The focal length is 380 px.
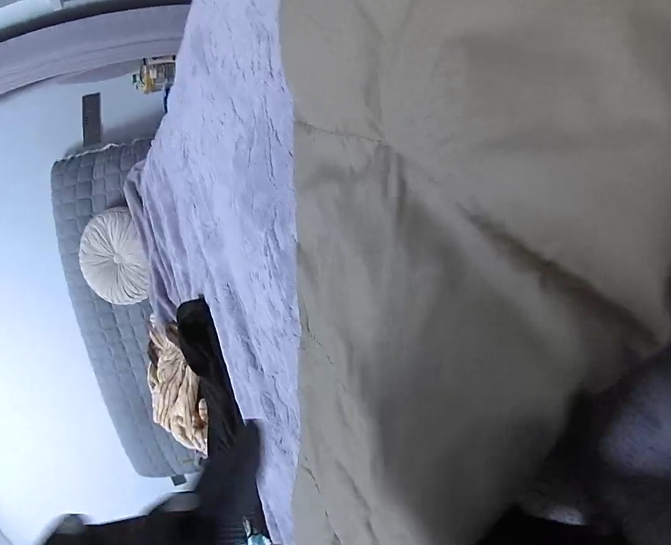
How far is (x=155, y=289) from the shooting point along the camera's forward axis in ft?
3.47

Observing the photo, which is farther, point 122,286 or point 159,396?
point 122,286

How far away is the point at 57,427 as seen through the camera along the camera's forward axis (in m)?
1.37

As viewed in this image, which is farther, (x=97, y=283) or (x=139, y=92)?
(x=139, y=92)

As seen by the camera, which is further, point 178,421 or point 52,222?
point 52,222

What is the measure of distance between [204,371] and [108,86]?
1601 mm

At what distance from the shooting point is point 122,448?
60.12 inches

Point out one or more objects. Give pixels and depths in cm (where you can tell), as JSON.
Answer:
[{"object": "grey headboard", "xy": [89, 300], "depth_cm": 136.2}, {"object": "round cream cushion", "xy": [115, 263], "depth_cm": 124.5}, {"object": "sleeve", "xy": [468, 219]}]

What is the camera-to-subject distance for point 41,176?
1.31 m

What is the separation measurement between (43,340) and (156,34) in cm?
133.1

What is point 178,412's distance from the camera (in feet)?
3.00

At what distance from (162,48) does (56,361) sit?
1.38 meters

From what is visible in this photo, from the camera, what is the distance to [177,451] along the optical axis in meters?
1.62

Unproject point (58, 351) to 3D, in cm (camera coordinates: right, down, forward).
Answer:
(-123.7, 29.9, 135.8)

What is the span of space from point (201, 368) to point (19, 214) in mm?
1463

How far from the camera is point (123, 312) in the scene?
1.42m

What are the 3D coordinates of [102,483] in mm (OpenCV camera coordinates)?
(-1220, 1031, 1486)

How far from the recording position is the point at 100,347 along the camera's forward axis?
1410mm
